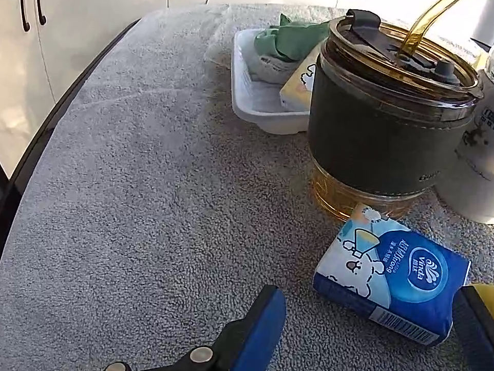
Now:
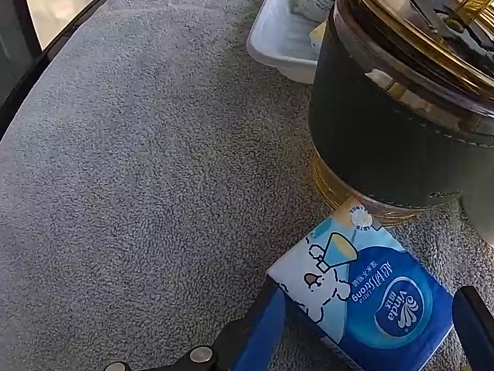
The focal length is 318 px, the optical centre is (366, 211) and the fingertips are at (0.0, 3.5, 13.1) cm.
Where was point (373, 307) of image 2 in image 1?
[404, 273]
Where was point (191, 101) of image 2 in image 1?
[196, 167]
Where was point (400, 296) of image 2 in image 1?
[421, 261]
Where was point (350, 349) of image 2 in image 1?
[400, 310]
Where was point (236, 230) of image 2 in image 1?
[272, 256]
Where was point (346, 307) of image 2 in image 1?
[385, 278]
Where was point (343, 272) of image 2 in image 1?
[373, 254]
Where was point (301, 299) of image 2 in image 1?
[349, 282]
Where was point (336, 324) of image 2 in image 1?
[382, 294]
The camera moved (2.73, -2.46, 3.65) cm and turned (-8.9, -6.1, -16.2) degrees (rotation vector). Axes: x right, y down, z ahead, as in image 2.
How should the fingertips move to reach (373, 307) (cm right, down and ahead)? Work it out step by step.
In image 1: (404, 273)
Lens distortion: small
Corrected for the turn = (404, 273) rotated by (8.9, 6.1, 16.2) degrees = (425, 237)
Parallax in y = 237 − 307 = -70 px
Pixels from centre = 237 − 211 = 26 px
Depth = (focal length × move down − pixels from centre × move ahead) / parallax = (318 × (-2.46) − 26 × 3.65) / (-70) = (-782.28 − 94.9) / (-70) = -877.18 / (-70) = 12.5 cm
Right of the camera = (x − centre x) × depth / focal length = (373 − 366) × 12.5 / 318 = 0.3 cm
Down from the camera = (y − centre y) × depth / focal length = (307 − 211) × 12.5 / 318 = 3.8 cm
Offset = (right, down, depth) − fingertips = (0.3, 3.8, 12.5) − (0.0, 3.5, 13.1) = (0.3, 0.3, -0.6) cm
Would the fingertips close on that exact spot? yes
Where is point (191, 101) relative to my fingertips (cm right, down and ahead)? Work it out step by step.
In image 1: (196, 167)
Lens distortion: too large to triangulate
Depth by eye ≈ 17.1 cm
Right of the camera ≈ -11.1 cm
Down from the camera ≈ -6.9 cm
Offset = (right, down, depth) − fingertips = (-11.1, -6.9, 17.1) − (0.0, 3.5, 13.1) = (-11.1, -10.4, 4.0) cm
Would the fingertips close on that exact spot? no
